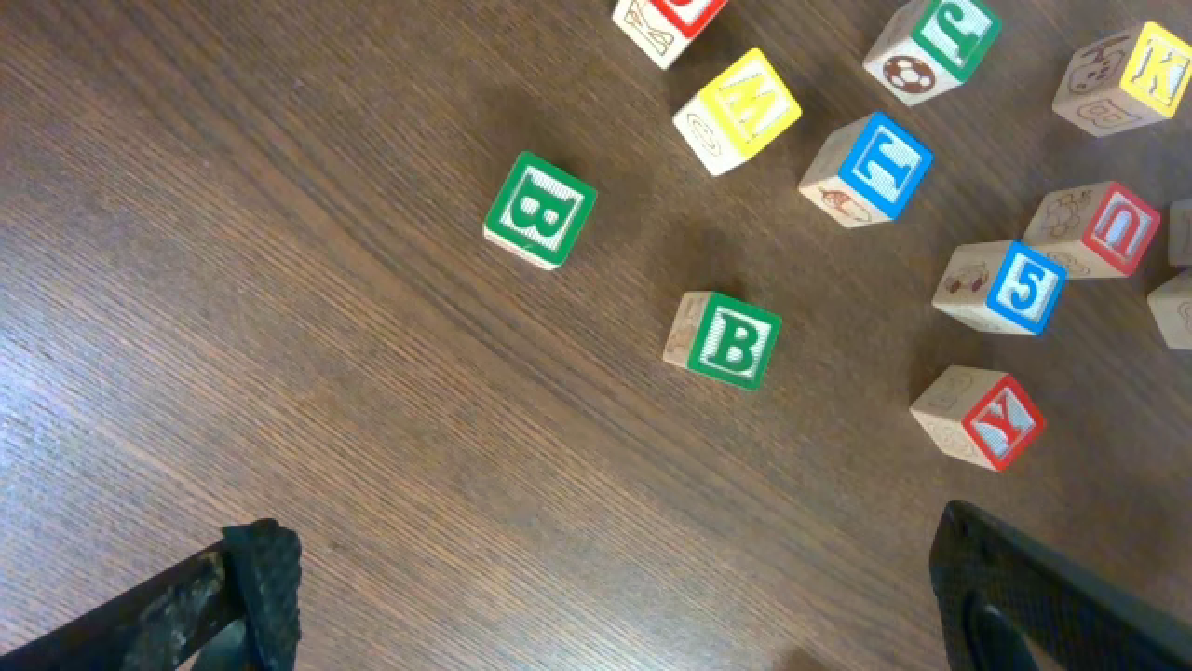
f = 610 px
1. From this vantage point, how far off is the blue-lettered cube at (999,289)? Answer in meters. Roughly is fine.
0.24 m
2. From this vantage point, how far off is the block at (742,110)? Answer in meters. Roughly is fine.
0.22 m
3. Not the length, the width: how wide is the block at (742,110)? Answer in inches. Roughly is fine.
1 in
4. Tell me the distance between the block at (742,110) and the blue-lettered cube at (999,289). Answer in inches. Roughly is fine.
5 in
